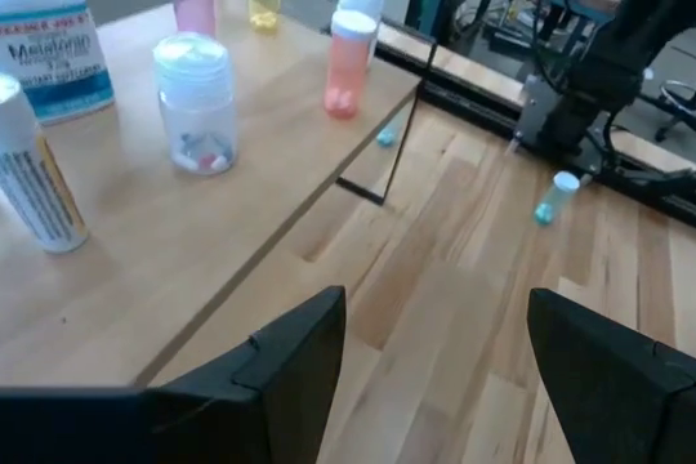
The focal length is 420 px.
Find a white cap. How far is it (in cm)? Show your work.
Position in the image: (13, 115)
Opposite edges: (15, 77), (15, 146)
Apparent size = 146 - 77 = 69 px
Physical size ≈ 2.1 cm
Depth = focal length · physical size / apparent size = 420 · 2.1 / 69 = 12.8 cm
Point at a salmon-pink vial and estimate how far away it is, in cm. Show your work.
Position in the image: (351, 23)
Opposite edges: (329, 62), (365, 66)
Apparent size = √((365 - 329)² + (66 - 62)²) = 36 px
Physical size ≈ 2.2 cm
Depth = focal length · physical size / apparent size = 420 · 2.2 / 36 = 25.7 cm
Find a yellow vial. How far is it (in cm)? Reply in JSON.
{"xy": [268, 21], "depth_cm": 32.9}
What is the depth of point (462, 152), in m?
0.546
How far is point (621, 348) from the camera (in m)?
0.072
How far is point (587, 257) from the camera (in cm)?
47.5
